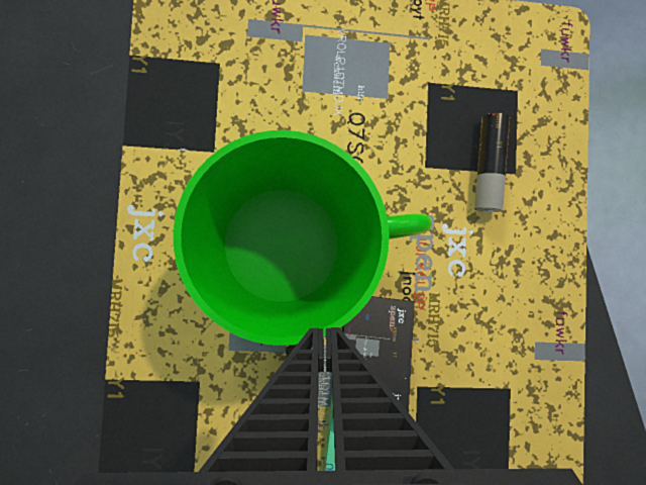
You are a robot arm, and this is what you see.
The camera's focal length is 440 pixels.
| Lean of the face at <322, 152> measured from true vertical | 2 deg |
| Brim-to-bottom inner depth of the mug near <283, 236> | 9.3 cm |
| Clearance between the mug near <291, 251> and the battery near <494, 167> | 6.2 cm |
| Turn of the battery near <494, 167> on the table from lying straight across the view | 84 deg |
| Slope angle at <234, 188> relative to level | 84 deg |
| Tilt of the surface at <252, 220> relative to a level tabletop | 0 deg |
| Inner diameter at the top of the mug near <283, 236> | 8.9 cm |
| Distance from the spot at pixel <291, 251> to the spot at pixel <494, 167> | 14.6 cm |
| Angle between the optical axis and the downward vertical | 6 deg |
